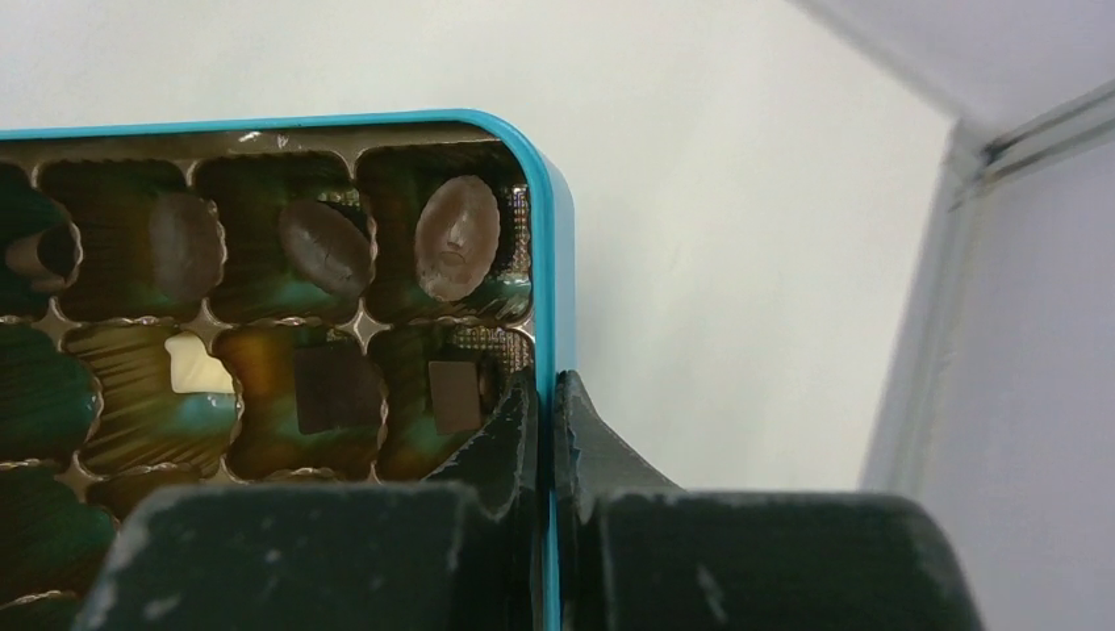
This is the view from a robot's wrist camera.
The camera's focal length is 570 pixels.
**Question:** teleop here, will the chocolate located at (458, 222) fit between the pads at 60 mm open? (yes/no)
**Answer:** yes

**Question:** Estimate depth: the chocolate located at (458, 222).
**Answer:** About 15.7 cm from the camera.

